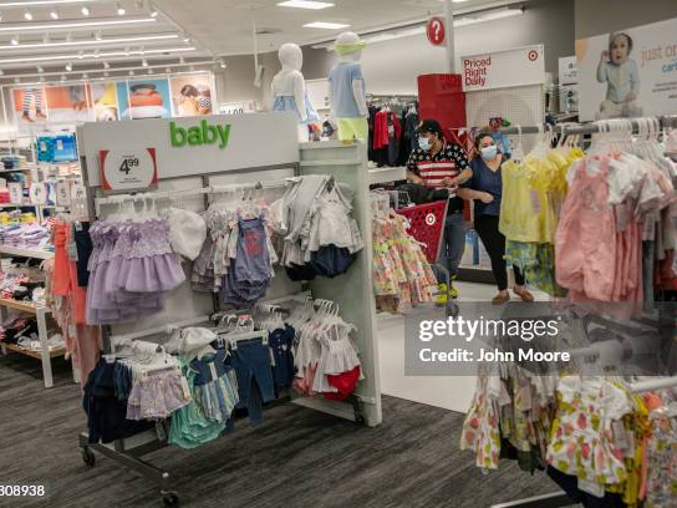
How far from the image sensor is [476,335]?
8.90 ft

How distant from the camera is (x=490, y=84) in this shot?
8.29 meters

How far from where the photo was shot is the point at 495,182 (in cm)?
633

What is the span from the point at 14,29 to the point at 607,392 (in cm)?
1173

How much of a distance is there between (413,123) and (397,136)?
268 mm

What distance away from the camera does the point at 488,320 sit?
2.69 metres

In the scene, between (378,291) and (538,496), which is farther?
(378,291)

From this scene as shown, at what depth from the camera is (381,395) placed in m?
4.74

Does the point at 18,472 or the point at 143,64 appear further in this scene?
the point at 143,64

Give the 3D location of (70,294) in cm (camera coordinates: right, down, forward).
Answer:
(-170, 26, 444)

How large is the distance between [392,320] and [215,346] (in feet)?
10.1

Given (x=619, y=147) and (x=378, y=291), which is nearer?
(x=619, y=147)

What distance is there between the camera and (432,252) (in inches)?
221

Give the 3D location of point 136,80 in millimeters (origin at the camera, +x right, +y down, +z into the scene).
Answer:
(-4799, -4120, 16592)

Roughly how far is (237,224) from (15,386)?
2.97 metres

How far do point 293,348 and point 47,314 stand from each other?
2.59 meters

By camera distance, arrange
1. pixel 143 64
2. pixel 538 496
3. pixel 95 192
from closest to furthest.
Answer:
pixel 538 496
pixel 95 192
pixel 143 64

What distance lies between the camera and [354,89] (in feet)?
17.1

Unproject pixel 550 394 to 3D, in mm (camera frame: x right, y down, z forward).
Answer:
(734, 484, 2424)

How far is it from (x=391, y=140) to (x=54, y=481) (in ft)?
21.3

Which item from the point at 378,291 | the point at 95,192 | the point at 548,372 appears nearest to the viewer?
the point at 548,372

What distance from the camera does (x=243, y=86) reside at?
63.2 ft

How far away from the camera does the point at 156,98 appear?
16438mm
